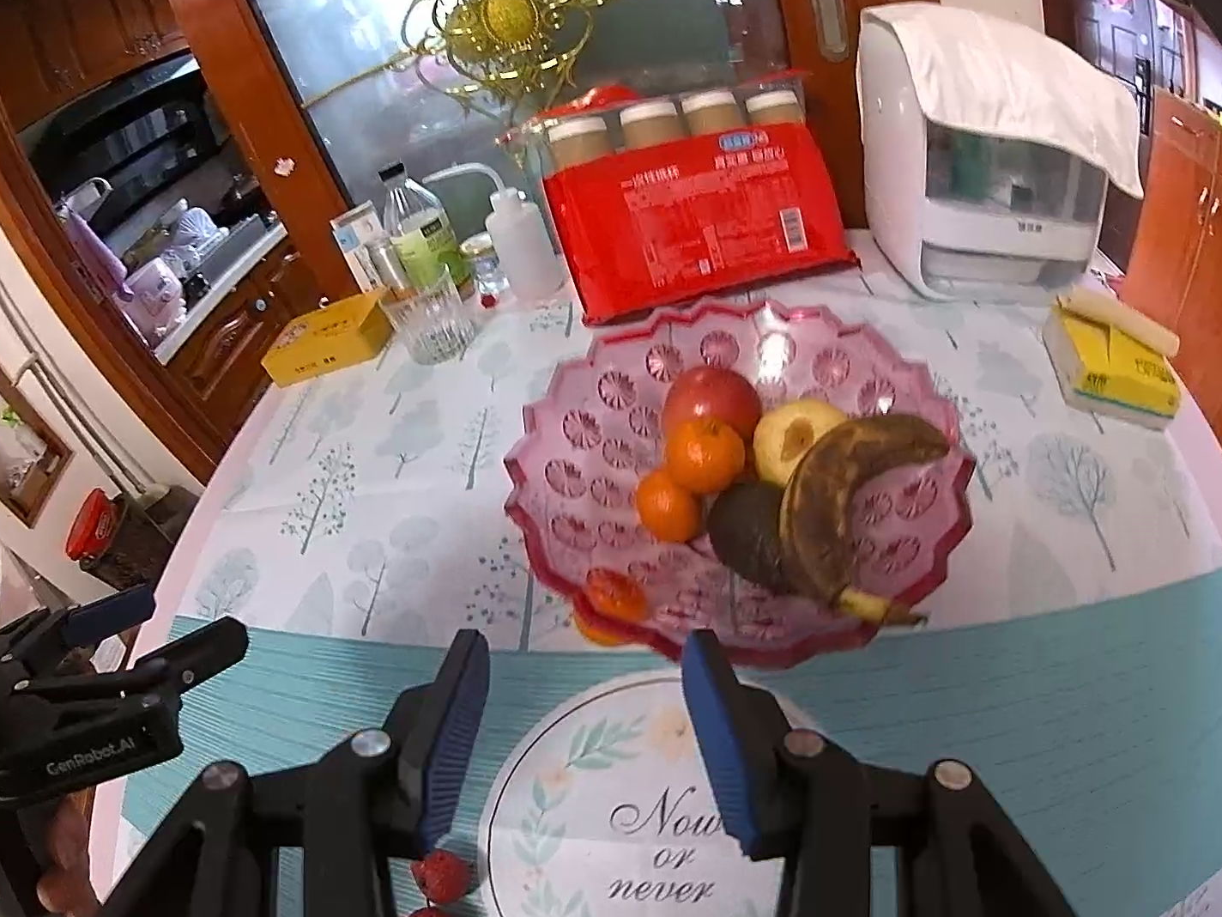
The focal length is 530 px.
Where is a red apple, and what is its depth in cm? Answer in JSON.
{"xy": [704, 392], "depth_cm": 31.5}
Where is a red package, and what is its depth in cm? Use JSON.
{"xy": [704, 214], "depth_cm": 41.6}
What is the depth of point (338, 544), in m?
0.41
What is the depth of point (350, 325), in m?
0.56
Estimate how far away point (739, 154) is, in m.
0.39
